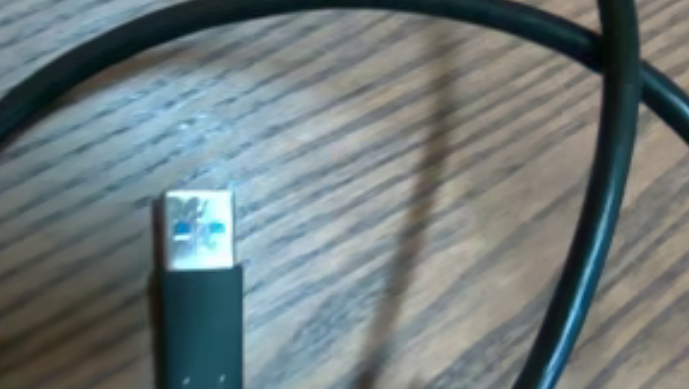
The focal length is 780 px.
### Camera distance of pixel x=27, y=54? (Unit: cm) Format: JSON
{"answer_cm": 13.8}

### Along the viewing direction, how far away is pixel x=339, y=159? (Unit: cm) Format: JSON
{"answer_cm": 15.3}

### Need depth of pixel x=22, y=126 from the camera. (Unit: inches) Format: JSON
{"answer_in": 5.4}

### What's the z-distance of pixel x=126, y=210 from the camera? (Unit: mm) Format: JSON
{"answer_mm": 140}

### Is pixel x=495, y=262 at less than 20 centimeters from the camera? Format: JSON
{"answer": true}

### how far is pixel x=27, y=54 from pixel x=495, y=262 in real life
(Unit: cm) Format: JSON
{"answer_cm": 9.7}

